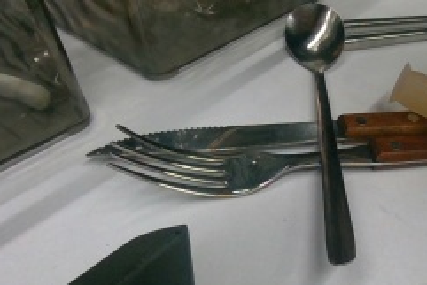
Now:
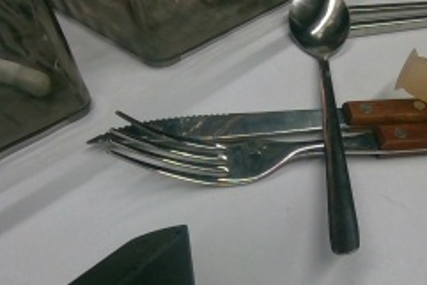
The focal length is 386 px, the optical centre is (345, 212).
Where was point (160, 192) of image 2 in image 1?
[159, 203]
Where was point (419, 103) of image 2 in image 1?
[412, 116]
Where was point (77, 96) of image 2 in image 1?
[76, 109]
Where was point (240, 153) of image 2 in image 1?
[238, 165]
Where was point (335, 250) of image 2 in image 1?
[332, 260]
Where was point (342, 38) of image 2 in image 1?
[337, 51]
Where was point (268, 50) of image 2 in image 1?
[265, 63]
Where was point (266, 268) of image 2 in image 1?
[264, 278]
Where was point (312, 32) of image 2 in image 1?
[308, 46]
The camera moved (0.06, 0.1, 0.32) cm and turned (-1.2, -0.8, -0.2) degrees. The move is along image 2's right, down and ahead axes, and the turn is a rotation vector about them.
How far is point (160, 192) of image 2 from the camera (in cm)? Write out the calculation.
Match in image 1: (159, 203)
Lens distortion: small
Without the rotation = (159, 203) rotated by (1.2, 0.8, 0.2) degrees = (166, 194)
Parallax in x = 166 - 160 = 6 px, too small to triangulate
Estimated depth: about 15.0 cm
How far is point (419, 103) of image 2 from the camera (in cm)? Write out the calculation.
Match in image 1: (412, 116)
Lens distortion: small
Without the rotation = (412, 116) rotated by (1.2, 0.8, 0.2) degrees = (418, 107)
Parallax in y = 107 - 103 = 4 px, too small to triangulate
Estimated depth: about 18.5 cm
